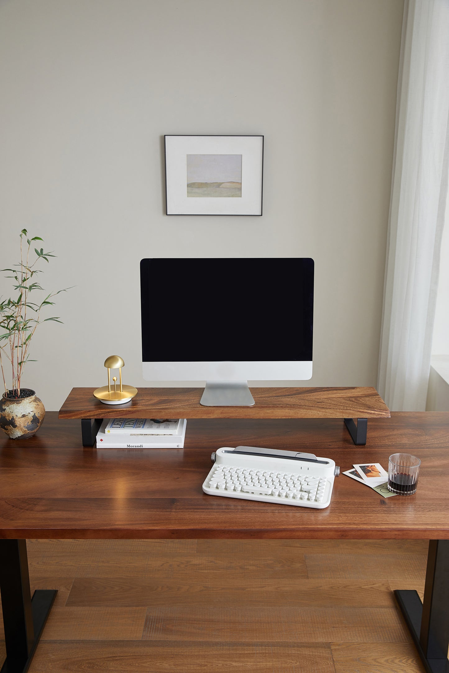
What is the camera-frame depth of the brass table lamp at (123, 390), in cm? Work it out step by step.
Edge pixels: (115, 355), (115, 405)
Actual size across the line of sight ≈ 15.7 cm
Size in the image = 405 − 355 = 50 px
Focal length ≈ 540 px
Depth = focal length × actual size / size in the image = 540 × 15.7 / 50 = 169.6 cm
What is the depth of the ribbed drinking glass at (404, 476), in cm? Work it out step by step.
Edge pixels: (404, 453), (404, 495)
Actual size across the line of sight ≈ 11.2 cm
Size in the image = 495 − 453 = 42 px
Depth = focal length × actual size / size in the image = 540 × 11.2 / 42 = 144.0 cm
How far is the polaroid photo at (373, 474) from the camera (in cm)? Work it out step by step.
Edge pixels: (358, 473), (387, 473)
Actual size across the line of sight ≈ 8.3 cm
Size in the image = 387 − 358 = 29 px
Depth = focal length × actual size / size in the image = 540 × 8.3 / 29 = 154.6 cm
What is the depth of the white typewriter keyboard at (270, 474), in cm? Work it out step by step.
Edge pixels: (210, 468), (333, 484)
Actual size across the line of sight ≈ 33.6 cm
Size in the image = √((333 − 210)² + (484 − 468)²) = 124 px
Depth = focal length × actual size / size in the image = 540 × 33.6 / 124 = 146.3 cm
